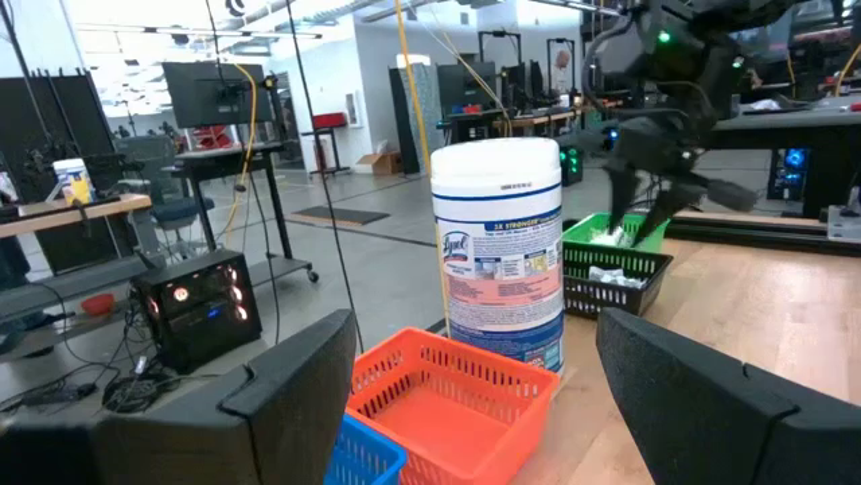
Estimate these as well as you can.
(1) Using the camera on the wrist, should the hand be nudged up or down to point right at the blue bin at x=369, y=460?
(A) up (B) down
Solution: (B) down
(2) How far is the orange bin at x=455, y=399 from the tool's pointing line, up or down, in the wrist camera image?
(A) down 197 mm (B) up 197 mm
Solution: (A) down 197 mm
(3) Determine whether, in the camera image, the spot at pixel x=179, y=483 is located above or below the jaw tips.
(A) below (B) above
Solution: (A) below
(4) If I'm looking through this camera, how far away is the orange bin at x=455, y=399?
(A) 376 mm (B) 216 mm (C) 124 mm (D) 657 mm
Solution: (A) 376 mm
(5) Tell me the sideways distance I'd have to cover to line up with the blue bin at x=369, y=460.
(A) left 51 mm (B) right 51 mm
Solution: (A) left 51 mm
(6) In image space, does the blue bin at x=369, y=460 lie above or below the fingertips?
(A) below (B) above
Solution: (A) below
